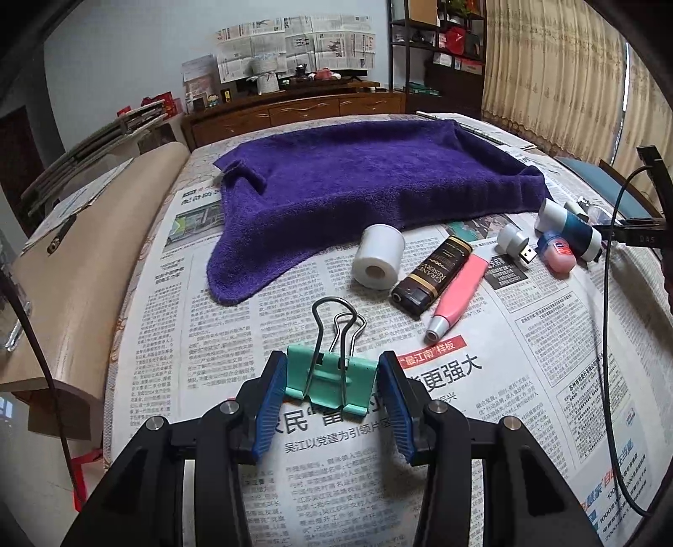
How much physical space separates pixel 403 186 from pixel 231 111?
2.049 m

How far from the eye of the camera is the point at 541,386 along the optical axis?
0.366ft

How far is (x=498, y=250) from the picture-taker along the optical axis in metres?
0.188

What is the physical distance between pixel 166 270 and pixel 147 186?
7.45 inches

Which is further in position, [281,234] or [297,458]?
[281,234]

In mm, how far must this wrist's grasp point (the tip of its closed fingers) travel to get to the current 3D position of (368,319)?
36

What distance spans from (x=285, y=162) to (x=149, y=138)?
195.6 centimetres

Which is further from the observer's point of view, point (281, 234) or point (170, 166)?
point (170, 166)

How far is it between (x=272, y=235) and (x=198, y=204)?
16.3 centimetres

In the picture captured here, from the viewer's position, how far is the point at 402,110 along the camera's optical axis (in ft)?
5.962

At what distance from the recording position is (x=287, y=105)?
1598mm

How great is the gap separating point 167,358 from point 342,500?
0.135 m

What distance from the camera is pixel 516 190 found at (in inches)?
8.22

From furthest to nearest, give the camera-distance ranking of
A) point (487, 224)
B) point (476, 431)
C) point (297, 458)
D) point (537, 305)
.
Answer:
point (487, 224)
point (537, 305)
point (297, 458)
point (476, 431)

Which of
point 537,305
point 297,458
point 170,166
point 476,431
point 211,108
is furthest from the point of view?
point 211,108

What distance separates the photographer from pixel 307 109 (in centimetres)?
166.6

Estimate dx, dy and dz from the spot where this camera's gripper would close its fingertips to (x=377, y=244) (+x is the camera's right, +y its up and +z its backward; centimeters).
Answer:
(2.7, 6.4, -2.0)

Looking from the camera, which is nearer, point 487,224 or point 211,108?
point 487,224

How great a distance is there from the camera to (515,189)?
208 millimetres

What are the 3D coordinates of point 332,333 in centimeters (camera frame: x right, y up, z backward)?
(0.0, -2.4, -14.8)

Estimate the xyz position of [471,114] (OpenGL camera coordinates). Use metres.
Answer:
(1.501, 1.931, -1.996)

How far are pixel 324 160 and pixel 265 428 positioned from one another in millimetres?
313

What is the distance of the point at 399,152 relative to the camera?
1.027 feet

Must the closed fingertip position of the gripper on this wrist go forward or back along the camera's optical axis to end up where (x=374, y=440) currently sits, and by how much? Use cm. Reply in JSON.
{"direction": "back", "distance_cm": 2.2}

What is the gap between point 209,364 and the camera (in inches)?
5.48

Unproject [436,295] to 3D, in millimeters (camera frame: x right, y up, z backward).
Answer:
(63, -1, -148)

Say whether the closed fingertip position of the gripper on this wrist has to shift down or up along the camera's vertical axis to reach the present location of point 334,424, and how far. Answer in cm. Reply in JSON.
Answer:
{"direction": "down", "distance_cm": 3.0}
